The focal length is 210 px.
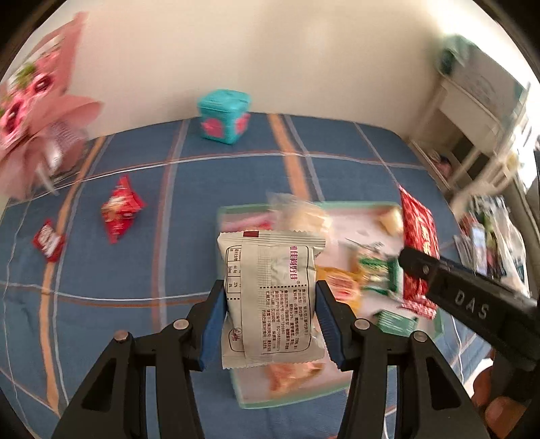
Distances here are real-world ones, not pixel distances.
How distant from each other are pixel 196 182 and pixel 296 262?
9.59 inches

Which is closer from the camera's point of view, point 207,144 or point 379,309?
point 379,309

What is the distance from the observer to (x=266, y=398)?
0.165m

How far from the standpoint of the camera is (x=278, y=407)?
0.548 ft

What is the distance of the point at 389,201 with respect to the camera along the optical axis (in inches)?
13.50

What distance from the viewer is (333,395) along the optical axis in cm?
17.8

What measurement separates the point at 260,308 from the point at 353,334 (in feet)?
0.171

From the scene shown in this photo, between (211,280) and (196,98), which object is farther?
(196,98)

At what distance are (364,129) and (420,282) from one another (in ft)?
1.647

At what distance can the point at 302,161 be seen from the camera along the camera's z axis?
0.355 metres

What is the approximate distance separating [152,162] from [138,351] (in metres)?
0.344

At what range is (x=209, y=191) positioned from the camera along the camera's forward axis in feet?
0.970

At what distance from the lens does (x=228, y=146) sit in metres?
0.357

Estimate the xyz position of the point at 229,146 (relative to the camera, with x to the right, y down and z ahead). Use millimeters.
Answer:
(-73, -159, 357)

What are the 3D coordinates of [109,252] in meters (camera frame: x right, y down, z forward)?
(-0.225, 0.028, 0.228)

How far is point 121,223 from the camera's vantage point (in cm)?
23.7

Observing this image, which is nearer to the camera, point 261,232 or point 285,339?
point 285,339

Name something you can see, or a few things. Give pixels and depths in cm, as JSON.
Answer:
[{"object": "red pack", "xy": [419, 243], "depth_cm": 14.2}, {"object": "green tray", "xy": [290, 399], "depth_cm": 15.5}, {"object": "teal box", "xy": [224, 117], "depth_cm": 30.7}, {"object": "blue checked cloth", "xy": [135, 263], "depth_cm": 22.8}, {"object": "white packet", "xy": [270, 297], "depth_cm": 10.8}]
